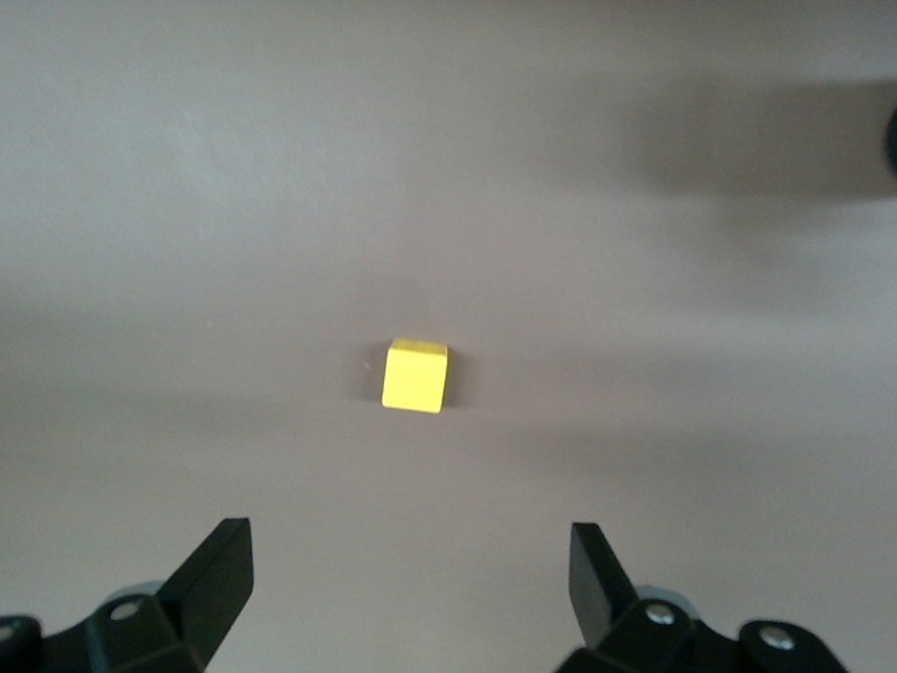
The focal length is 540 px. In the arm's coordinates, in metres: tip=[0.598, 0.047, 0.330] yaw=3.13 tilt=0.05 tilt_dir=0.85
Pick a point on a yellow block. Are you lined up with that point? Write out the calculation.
Yellow block: at (415, 363)
Where the gripper would land: (446, 358)
Error right in the image ≈ -0.026 m
Error up in the image ≈ -0.003 m
Image right, in the arm's axes = (cos(yaw), sin(yaw)) = (cos(3.13), sin(3.13)) = (-1.000, 0.012)
Image up, in the arm's axes = (-sin(yaw), cos(yaw)) = (-0.012, -1.000)
Move = error right × image right + error up × image up = -0.026 × (-1.000, 0.012) + (-0.003) × (-0.012, -1.000) = (0.026, 0.003) m
New position = tip + move = (0.598, 0.047) + (0.026, 0.003) = (0.624, 0.050) m
Distance to move = √(0.026² + 0.003²) = 0.026 m
Lined up (within 0.02 m)? 0.026 ≥ 0.02, so no
